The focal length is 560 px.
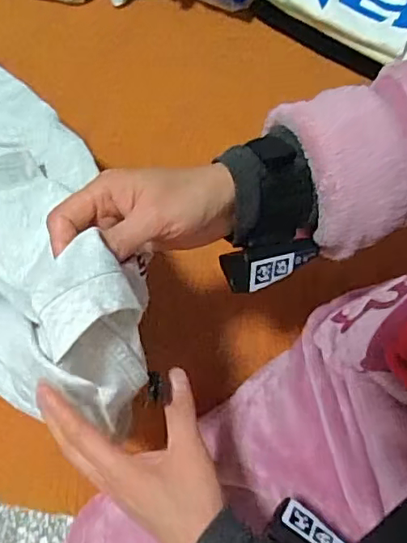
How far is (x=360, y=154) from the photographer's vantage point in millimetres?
358

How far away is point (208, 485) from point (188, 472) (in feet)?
0.045

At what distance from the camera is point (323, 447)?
0.441m

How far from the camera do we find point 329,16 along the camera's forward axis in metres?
0.664

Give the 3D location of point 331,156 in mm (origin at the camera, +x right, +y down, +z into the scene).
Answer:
(80, -72, 355)

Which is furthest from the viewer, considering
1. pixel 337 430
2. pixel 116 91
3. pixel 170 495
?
pixel 116 91

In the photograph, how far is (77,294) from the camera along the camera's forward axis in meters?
0.279

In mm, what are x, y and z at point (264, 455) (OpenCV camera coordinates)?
(48, 143, 444)

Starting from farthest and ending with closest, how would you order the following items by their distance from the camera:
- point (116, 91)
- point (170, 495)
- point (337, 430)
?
point (116, 91) → point (337, 430) → point (170, 495)

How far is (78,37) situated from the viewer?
2.407 ft

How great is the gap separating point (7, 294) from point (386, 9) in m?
0.530

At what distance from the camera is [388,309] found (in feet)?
1.475

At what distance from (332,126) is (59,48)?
1.667 feet

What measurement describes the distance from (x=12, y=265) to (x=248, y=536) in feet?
0.920

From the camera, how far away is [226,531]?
1.116ft

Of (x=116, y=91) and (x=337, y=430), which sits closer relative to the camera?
(x=337, y=430)

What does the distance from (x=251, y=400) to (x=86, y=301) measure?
0.825 ft

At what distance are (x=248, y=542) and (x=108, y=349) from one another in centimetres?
14.5

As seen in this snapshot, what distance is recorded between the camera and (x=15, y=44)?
2.390 feet

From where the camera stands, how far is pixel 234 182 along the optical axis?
34.9cm

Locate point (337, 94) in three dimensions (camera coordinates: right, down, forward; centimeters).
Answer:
(9.1, -12.0, 38.2)
